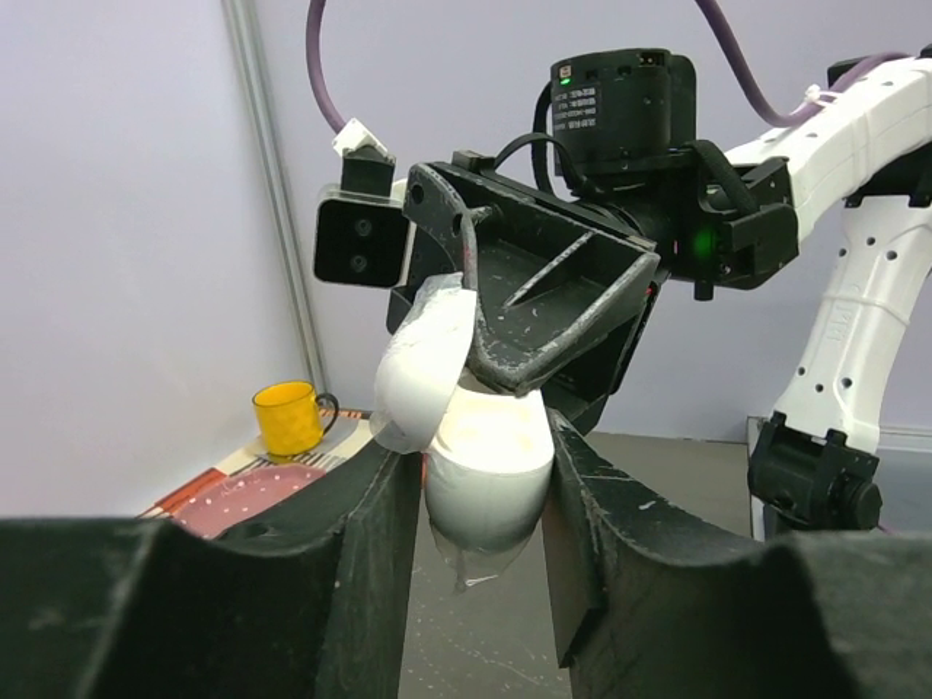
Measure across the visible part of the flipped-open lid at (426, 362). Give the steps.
Actual span: about 1.6 cm
Endpoints: (388, 346), (459, 376)
Span in the image = sqrt((459 - 388)^2 + (376 - 346)^2) = 77 px
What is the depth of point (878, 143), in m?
0.357
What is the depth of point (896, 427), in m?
0.704
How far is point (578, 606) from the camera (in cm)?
8.5
